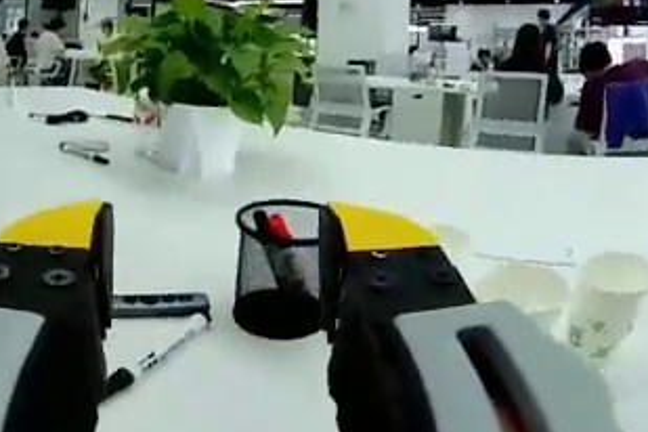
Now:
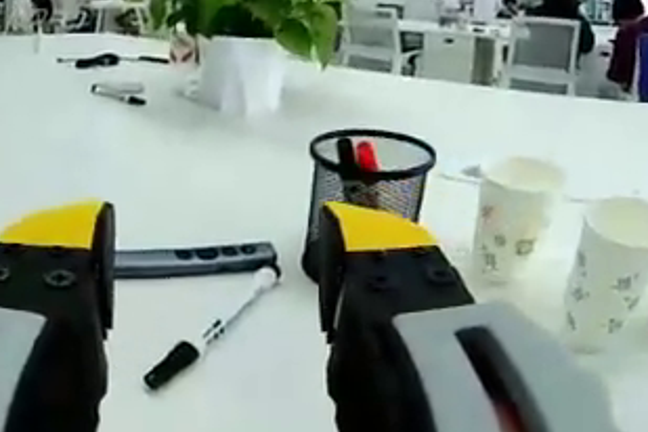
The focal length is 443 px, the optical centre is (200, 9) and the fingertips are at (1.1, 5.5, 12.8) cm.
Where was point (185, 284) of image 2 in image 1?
[129, 324]
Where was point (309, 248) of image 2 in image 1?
[239, 300]
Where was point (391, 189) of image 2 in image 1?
[301, 254]
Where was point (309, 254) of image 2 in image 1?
[239, 305]
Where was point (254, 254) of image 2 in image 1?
[190, 302]
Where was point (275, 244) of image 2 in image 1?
[209, 294]
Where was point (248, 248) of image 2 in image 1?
[185, 297]
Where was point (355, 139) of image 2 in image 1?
[271, 210]
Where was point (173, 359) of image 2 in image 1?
[112, 381]
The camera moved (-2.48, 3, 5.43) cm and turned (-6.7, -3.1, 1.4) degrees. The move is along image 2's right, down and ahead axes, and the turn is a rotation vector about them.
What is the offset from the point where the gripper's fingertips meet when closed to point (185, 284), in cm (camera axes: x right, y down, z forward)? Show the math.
Match in image 1: (129, 324)
Lens distortion: too large to triangulate
Estimated depth ≈ 26.2 cm
Right of the camera ≈ -1.1 cm
Down from the camera ≈ 18.9 cm
Offset = (right, down, depth) - fingertips = (-1.1, 18.9, 26.2) - (1.1, 5.5, 12.8) = (-2.2, 13.4, 13.4) cm
Would closing now pinch that exact spot? no
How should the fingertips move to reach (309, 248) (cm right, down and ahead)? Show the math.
Match in image 1: (239, 300)
Lens distortion: too large to triangulate
Estimated depth ≈ 28.1 cm
Right of the camera ≈ 7.9 cm
Down from the camera ≈ 17.4 cm
Offset = (right, down, depth) - fingertips = (7.9, 17.4, 28.1) - (1.1, 5.5, 12.8) = (6.8, 11.9, 15.3) cm
Would closing now pinch that exact spot? no
